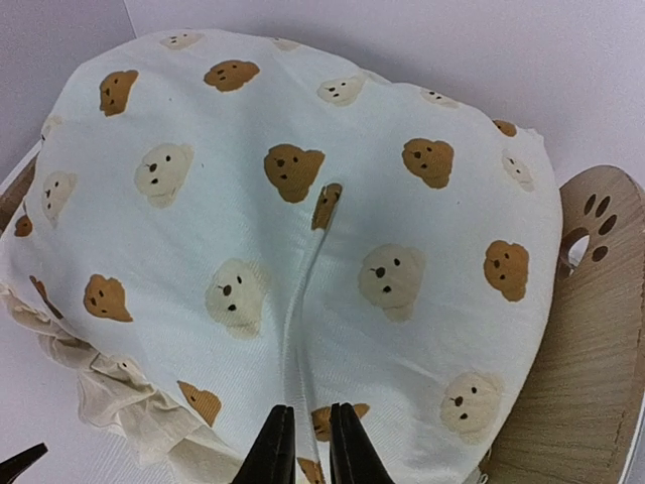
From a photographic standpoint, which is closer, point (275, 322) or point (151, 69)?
point (275, 322)

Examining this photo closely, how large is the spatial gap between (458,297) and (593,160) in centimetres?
29.7

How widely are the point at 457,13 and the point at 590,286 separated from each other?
277mm

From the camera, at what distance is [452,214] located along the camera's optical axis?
0.621 feet

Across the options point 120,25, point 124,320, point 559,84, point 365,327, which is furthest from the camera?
point 120,25

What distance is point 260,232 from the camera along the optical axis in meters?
0.170

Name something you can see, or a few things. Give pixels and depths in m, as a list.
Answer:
- narrow fabric strap [303,274]: 0.164 m
- cushion [302,252]: 0.168 m

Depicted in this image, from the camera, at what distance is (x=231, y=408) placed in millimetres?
167

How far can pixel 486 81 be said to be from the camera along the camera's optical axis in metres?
0.315

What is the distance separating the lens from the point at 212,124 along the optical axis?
18.1cm

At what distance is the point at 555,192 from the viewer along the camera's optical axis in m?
0.216

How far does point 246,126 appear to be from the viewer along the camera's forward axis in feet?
0.603

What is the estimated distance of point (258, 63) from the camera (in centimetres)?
20.8

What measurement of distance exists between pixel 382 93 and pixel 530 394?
0.227m

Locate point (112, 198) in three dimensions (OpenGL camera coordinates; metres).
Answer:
(-0.117, 0.026, -0.175)

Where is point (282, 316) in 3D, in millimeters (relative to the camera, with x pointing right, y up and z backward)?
(-15, -34, -159)

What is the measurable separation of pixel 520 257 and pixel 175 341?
20.6 cm
